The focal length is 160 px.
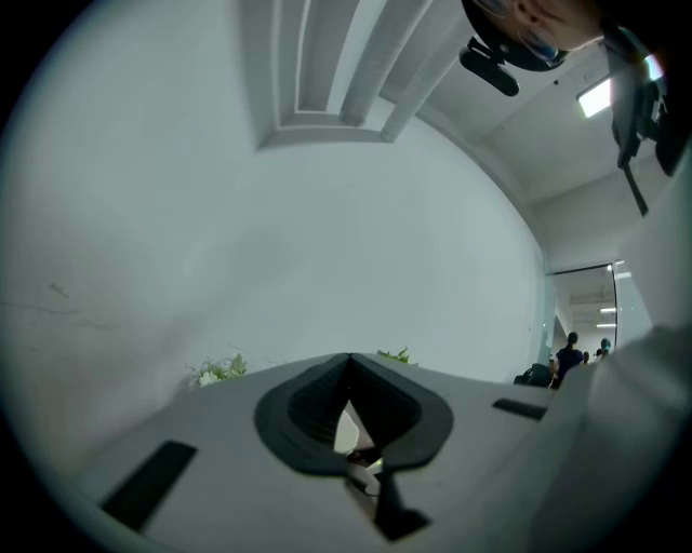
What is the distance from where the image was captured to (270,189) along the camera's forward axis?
1.785 feet

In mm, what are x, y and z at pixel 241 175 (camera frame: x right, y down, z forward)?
(-407, -389, 518)

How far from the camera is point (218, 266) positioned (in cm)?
46.1

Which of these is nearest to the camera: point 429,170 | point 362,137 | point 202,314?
point 202,314

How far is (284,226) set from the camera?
541 mm

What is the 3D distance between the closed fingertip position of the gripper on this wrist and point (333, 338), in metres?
0.451

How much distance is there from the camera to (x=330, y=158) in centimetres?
63.2

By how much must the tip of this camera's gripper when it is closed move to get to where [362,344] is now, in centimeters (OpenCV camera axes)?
(5.2, 19.3, 44.0)

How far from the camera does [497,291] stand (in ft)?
2.733

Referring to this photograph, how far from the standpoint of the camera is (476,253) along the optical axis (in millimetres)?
807

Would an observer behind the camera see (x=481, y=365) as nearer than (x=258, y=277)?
No

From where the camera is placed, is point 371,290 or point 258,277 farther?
point 371,290

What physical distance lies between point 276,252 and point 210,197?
0.331 meters

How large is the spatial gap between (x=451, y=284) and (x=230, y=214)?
38.57 inches

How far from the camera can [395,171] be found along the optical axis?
72.2 cm

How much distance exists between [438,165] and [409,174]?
1.064 feet

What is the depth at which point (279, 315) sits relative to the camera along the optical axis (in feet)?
1.620

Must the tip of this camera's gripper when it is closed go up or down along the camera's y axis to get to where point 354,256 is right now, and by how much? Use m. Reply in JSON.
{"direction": "up", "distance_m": 0.119}

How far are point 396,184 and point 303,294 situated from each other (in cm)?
65.6

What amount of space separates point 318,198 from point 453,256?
2.296 ft

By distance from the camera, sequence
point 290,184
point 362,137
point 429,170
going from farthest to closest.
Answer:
point 429,170, point 362,137, point 290,184

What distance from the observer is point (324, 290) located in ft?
1.791

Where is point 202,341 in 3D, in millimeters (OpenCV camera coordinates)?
(-464, 219, 407)

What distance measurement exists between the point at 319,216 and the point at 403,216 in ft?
1.233

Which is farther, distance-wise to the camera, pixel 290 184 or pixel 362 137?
pixel 362 137

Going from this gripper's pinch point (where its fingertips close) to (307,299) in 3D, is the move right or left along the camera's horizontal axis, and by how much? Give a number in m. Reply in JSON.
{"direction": "left", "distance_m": 0.133}

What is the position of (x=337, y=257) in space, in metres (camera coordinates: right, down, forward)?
(-0.028, -0.060, 0.575)
